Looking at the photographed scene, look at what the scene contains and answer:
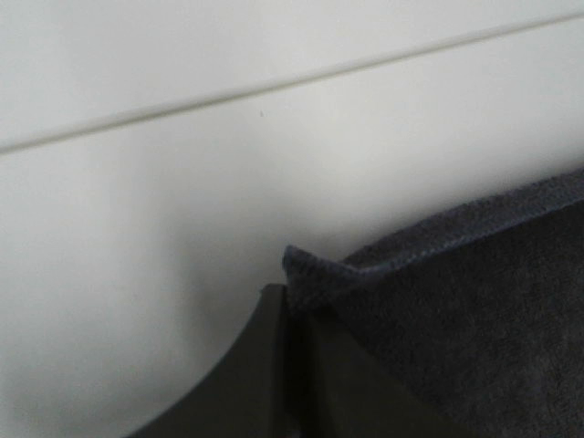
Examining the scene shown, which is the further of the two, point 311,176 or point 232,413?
point 311,176

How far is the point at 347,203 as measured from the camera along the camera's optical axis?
175mm

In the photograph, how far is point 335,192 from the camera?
0.17 metres

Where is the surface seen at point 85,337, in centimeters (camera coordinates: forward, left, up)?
(14.8, 6.7, -4.5)

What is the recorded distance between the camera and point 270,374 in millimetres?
76

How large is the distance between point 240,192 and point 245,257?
2.5 centimetres

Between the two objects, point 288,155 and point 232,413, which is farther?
point 288,155

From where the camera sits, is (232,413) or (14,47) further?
(14,47)

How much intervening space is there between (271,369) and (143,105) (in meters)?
0.13

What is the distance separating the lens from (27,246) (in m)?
0.15

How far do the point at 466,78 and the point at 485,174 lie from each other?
0.05m

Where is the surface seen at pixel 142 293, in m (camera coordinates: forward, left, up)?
(0.155, 0.050, -0.032)

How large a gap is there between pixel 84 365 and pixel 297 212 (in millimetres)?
87

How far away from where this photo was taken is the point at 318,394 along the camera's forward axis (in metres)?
0.07

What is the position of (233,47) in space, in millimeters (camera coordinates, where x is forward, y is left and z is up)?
(186, 24, 62)

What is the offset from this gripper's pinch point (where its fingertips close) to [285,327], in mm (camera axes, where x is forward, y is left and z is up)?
(-23, 1, 4)

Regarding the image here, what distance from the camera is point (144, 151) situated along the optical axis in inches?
6.66

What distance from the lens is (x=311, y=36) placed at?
0.19 m

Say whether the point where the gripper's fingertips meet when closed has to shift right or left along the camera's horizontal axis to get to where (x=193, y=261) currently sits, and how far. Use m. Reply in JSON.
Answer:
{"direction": "left", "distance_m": 0.034}

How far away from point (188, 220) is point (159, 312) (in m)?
0.03

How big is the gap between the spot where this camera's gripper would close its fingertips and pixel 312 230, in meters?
0.05

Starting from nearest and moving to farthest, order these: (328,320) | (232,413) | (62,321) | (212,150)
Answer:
(232,413) < (328,320) < (62,321) < (212,150)

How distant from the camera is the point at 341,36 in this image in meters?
0.20

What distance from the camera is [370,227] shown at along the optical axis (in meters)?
0.17

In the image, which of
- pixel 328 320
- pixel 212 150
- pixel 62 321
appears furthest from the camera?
pixel 212 150

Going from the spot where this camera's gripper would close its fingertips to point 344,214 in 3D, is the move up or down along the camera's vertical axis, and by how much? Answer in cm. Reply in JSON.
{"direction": "up", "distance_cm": 2.6}

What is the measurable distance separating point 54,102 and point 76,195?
0.124ft
